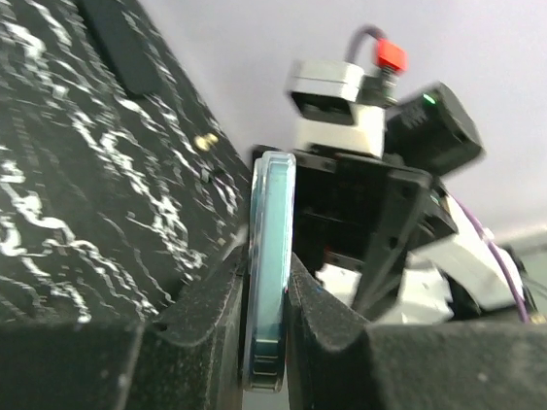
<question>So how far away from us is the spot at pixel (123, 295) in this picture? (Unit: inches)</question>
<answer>16.8 inches.</answer>
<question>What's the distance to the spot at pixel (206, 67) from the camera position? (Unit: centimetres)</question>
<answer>68.5 centimetres.</answer>
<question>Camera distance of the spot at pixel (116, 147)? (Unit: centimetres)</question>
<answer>48.7 centimetres.</answer>
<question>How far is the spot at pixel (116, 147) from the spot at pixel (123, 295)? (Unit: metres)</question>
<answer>0.190 metres.</answer>
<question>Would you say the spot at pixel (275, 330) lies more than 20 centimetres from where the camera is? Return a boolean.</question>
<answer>False</answer>
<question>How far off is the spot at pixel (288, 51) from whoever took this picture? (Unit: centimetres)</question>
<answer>63.6 centimetres.</answer>
